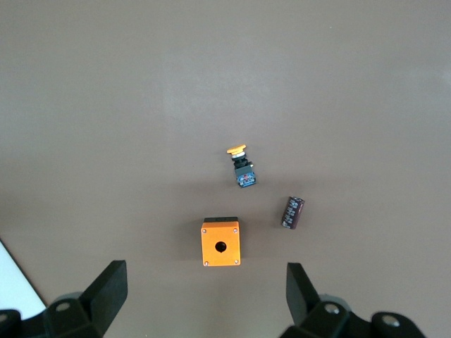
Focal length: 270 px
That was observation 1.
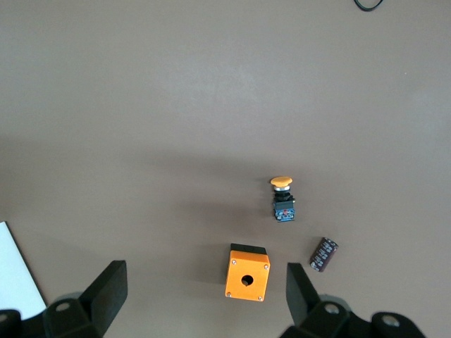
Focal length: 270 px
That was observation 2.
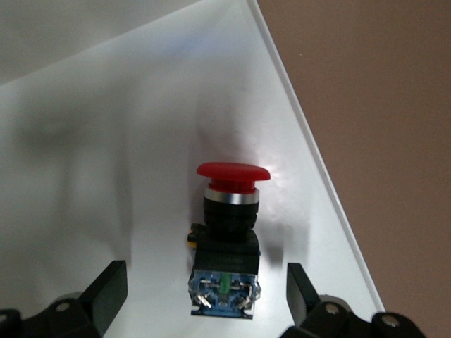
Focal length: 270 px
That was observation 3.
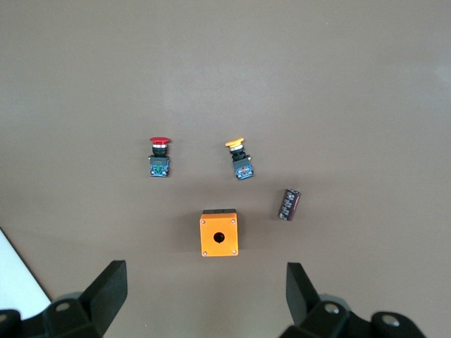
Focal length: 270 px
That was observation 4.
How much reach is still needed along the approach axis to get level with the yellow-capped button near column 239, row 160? 38.6 cm.
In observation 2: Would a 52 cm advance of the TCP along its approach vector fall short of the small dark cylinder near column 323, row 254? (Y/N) N.
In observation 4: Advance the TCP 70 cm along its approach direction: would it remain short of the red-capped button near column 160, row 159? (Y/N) N.
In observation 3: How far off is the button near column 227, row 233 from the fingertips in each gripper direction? 1.1 cm to the right, 2.8 cm up and 1.6 cm back.
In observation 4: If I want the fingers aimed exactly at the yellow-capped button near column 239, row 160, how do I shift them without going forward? 4.0 cm to the right and 3.4 cm up.
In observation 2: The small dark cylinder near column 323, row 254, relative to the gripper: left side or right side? Right.
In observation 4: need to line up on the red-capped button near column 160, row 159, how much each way 11.9 cm to the left and 3.6 cm up.
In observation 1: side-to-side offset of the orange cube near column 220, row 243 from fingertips 0.2 cm to the right.
